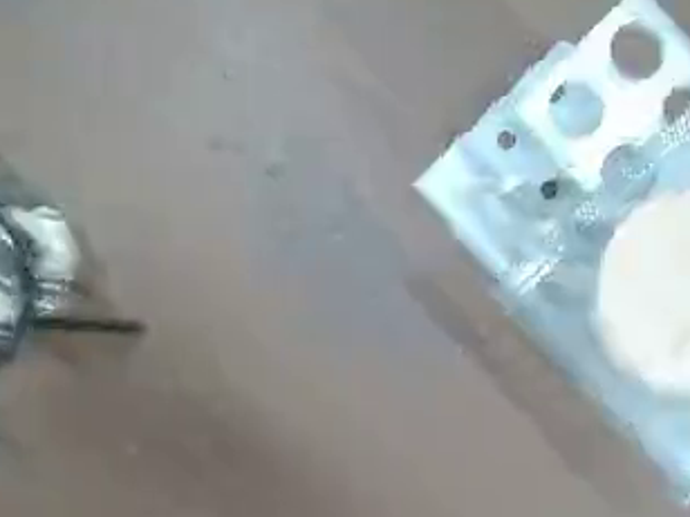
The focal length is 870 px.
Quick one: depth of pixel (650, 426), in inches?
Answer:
~17.6 in
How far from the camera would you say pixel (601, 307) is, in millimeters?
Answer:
~346 mm
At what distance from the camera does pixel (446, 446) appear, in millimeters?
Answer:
~441 mm
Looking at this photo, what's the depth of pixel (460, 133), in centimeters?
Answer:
~43.9 cm
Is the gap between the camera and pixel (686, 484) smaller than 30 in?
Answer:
yes
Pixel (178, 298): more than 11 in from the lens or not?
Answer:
yes
